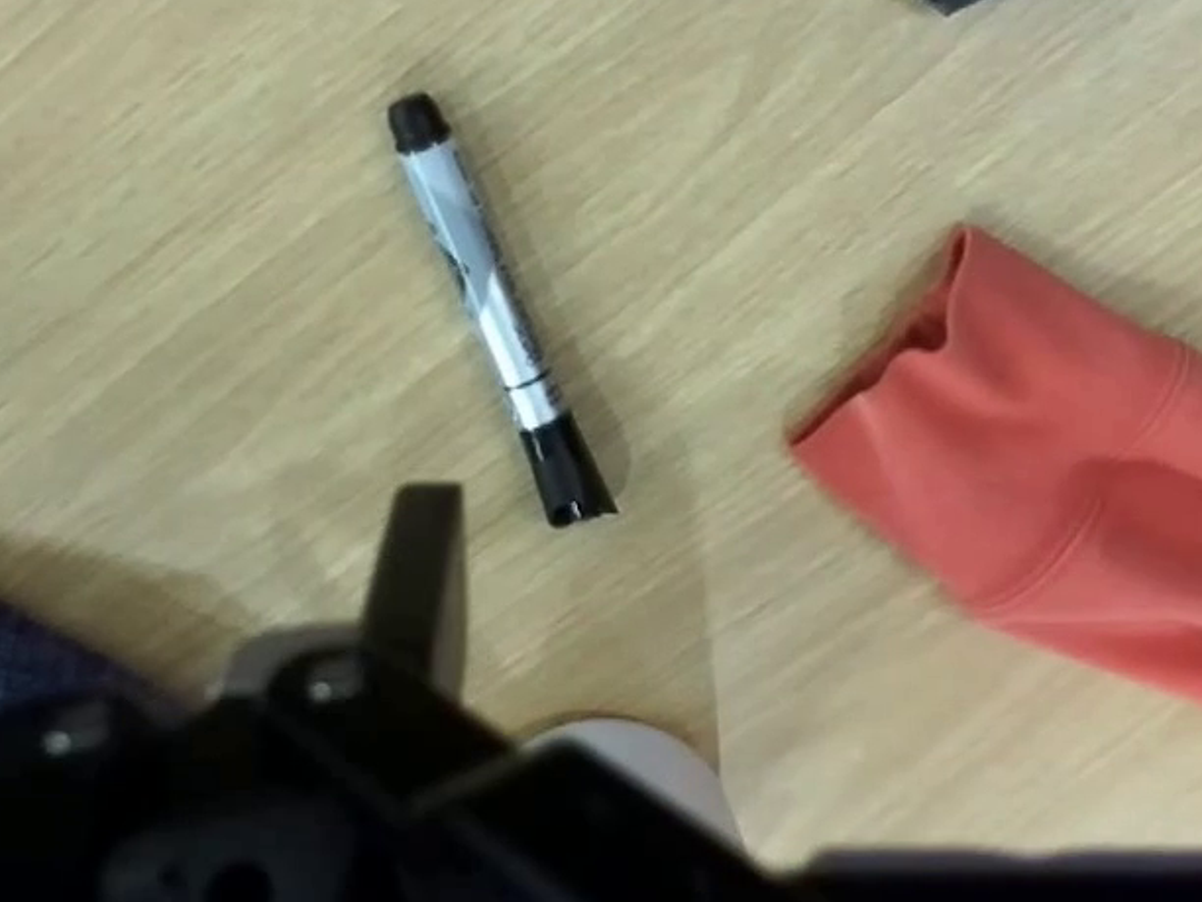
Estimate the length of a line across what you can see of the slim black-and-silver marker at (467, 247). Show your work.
True span ≈ 13.3 cm
Opposite edges: (403, 97), (585, 521)
Span in pixels = √((585 - 403)² + (521 - 97)²) = 461 px
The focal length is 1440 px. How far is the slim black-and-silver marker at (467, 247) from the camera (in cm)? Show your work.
Depth = focal length × true span / span in pixels = 1440 × 13.3 / 461 = 41.5 cm
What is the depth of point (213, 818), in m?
0.111
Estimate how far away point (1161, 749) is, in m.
0.487
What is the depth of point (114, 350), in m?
0.407
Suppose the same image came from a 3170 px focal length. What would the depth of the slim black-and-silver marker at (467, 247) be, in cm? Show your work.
Depth = focal length × true span / span in pixels = 3170 × 13.3 / 461 = 91.5 cm
